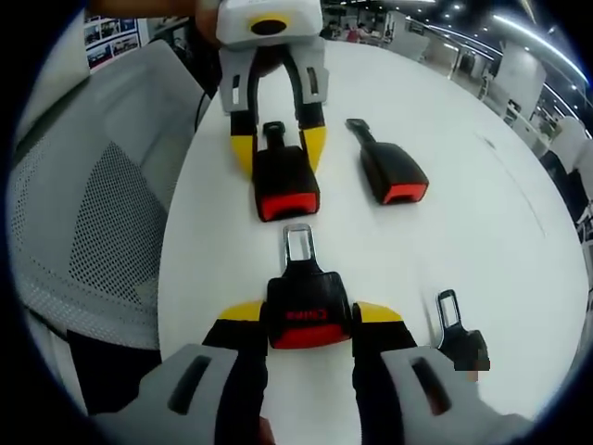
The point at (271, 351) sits 111 mm from the camera.
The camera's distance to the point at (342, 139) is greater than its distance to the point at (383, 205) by 57 mm.
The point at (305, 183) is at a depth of 150 mm.
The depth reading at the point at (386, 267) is 147 mm.
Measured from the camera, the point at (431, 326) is 117 mm away.
